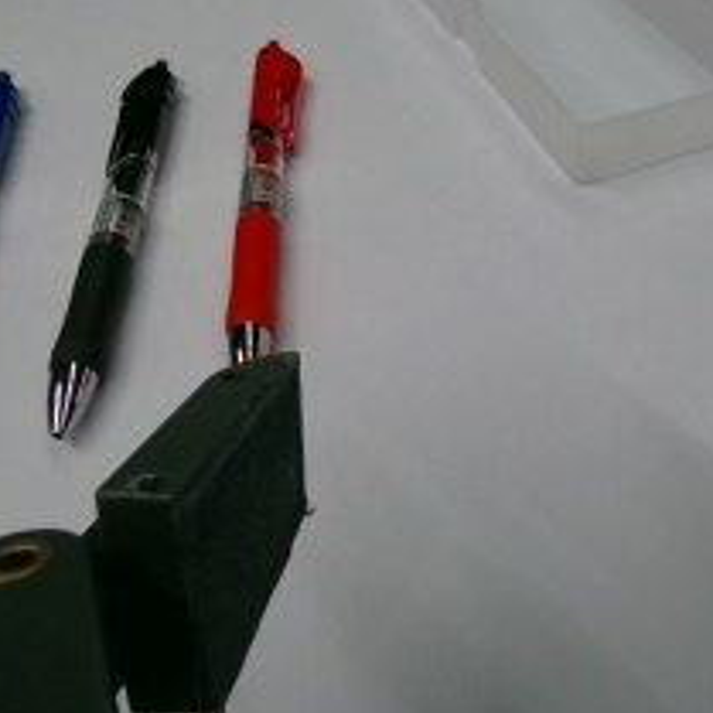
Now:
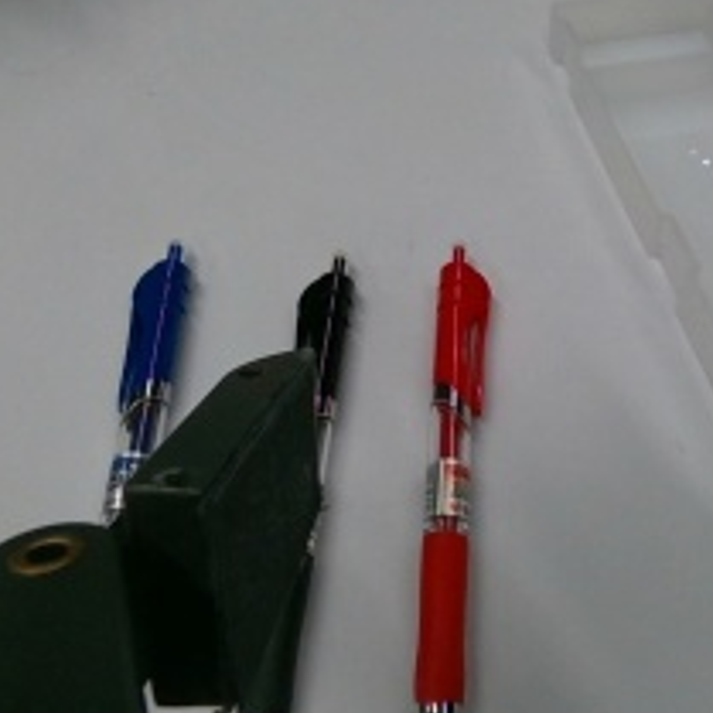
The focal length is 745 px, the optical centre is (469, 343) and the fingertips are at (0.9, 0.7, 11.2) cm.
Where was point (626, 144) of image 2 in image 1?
out of view
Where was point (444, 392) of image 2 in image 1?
[258, 125]
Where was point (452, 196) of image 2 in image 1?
[269, 20]
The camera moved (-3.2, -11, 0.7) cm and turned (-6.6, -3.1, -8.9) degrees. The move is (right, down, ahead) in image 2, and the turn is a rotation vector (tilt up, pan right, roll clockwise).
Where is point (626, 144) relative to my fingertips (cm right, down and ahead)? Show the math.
In image 1: out of view, so can't triangulate
Depth by eye: about 27.4 cm
Right of the camera = (x - centre x) * depth / focal length = (626 - 469) * 27.4 / 745 = 5.8 cm
Down from the camera = (y - centre y) * depth / focal length = (144 - 343) * 27.4 / 745 = -7.3 cm
Offset = (right, down, depth) - fingertips = (5.8, -7.3, 27.4) - (0.9, 0.7, 11.2) = (4.9, -8.0, 16.2) cm
Between the fingers? no
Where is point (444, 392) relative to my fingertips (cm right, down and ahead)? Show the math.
In image 1: (258, 125)
Lens distortion: small
Without the rotation = (258, 125) rotated by (6.6, 3.1, 8.9) degrees = (336, 4)
Parallax in y = 4 - 392 = -388 px
Pixels from centre = 4 - 343 = -339 px
Depth = (focal length * move down - pixels from centre * move ahead) / parallax = (745 * (-11) - (-339) * 0.7) / (-388) = (-8195 - (-237.3)) / (-388) = -7957.7 / (-388) = 20.5 cm
Right of the camera = (x - centre x) * depth / focal length = (444 - 469) * 20.5 / 745 = -0.7 cm
Down from the camera = (y - centre y) * depth / focal length = (392 - 343) * 20.5 / 745 = 1.3 cm
Offset = (right, down, depth) - fingertips = (-0.7, 1.3, 20.5) - (0.9, 0.7, 11.2) = (-1.6, 0.6, 9.3) cm
Between the fingers? no
